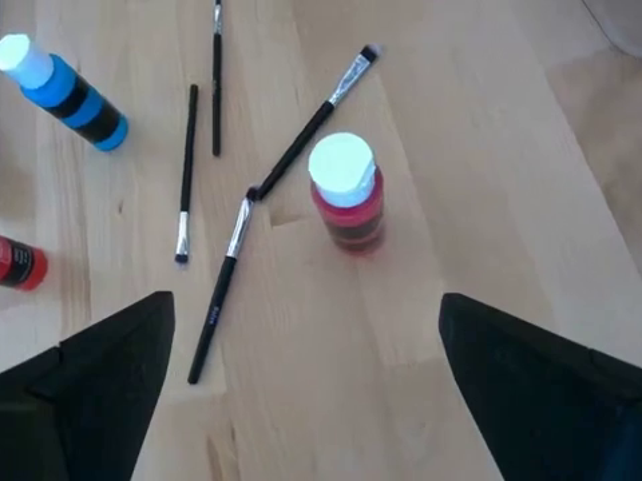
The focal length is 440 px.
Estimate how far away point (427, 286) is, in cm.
25.2
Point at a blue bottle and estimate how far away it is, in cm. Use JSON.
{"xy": [51, 82], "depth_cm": 27.2}
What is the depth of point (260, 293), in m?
0.28
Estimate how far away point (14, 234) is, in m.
0.35
